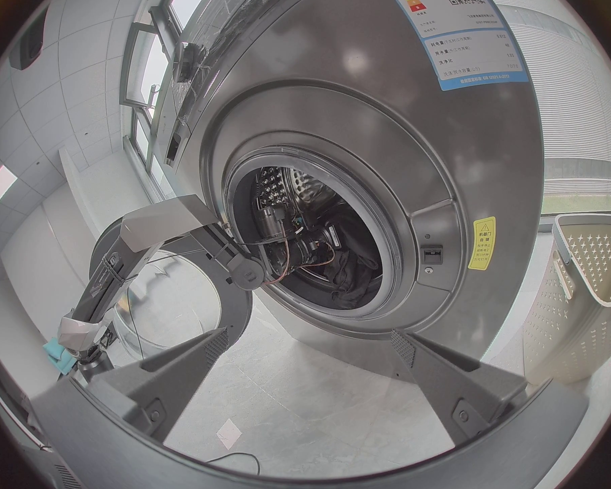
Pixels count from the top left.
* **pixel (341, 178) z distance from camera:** 15.3 cm.
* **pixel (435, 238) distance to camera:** 13.7 cm.
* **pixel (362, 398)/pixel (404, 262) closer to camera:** Pixel (404, 262).
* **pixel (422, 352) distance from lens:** 6.6 cm.
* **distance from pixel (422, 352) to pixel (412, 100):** 14.7 cm.
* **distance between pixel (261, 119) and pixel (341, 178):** 10.7 cm.
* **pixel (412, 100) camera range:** 8.2 cm.
